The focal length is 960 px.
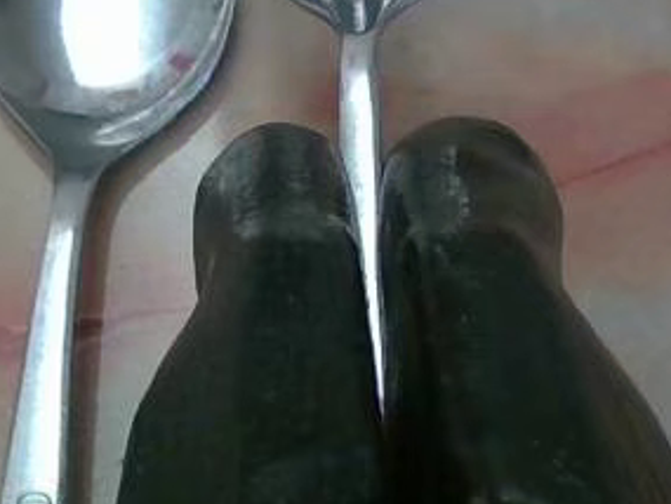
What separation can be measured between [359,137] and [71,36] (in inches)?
1.79

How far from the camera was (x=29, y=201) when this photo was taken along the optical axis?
0.134 m

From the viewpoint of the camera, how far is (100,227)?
0.132 meters

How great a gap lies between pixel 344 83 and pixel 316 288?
5.1cm

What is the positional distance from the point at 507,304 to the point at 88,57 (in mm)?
81

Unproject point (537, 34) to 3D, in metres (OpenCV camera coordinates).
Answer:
(0.033, -0.035, 0.154)

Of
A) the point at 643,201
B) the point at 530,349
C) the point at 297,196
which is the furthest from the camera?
the point at 643,201

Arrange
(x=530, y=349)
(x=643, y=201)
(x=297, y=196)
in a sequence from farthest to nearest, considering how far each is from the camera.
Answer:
(x=643, y=201) → (x=297, y=196) → (x=530, y=349)

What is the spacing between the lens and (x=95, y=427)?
120 millimetres

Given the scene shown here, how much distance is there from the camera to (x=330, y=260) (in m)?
0.080

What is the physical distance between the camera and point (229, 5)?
14.0cm

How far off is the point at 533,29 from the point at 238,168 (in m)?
0.076

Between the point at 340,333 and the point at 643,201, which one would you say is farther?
the point at 643,201

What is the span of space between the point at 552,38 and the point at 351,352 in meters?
0.100

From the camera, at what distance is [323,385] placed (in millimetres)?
66

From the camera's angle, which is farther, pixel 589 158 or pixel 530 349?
pixel 589 158

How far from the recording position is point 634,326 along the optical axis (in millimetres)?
133

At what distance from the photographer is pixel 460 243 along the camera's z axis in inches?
3.02

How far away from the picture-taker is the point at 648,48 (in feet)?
0.508

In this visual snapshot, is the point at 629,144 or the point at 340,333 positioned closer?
the point at 340,333

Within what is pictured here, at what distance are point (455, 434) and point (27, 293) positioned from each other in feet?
0.268

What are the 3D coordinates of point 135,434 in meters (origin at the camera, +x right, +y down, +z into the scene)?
(-0.014, 0.013, 0.069)

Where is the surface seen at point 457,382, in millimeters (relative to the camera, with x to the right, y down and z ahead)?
(8, 8, 65)
